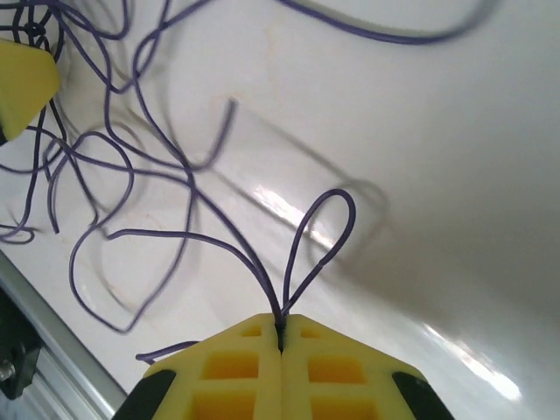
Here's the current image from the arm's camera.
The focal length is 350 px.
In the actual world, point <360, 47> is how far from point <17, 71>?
120 millimeters

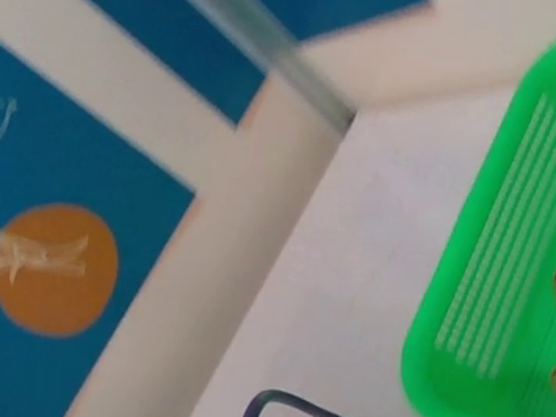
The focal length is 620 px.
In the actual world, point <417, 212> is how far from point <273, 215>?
267 millimeters

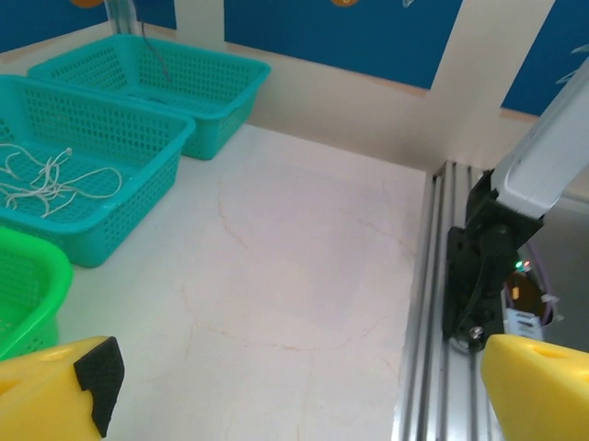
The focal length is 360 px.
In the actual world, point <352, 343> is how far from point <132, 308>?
248 millimeters

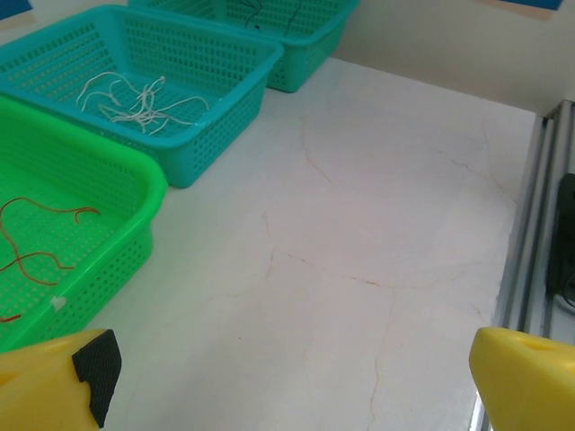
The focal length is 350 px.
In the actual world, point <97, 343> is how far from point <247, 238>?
316 millimeters

